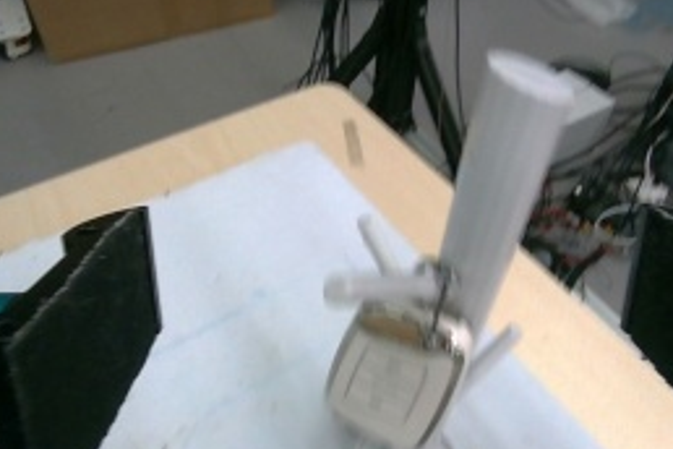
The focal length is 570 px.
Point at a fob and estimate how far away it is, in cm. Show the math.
Location: (397, 369)
Endpoints: (343, 345), (452, 395)
Size in the image = √((452 - 343)² + (395 - 345)²) = 120 px
Real size ≈ 3.9 cm
Distance = focal length × real size / size in the image = 570 × 3.9 / 120 = 18.5 cm
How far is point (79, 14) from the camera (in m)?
1.696
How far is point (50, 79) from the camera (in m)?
1.704
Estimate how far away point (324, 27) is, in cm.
116.5
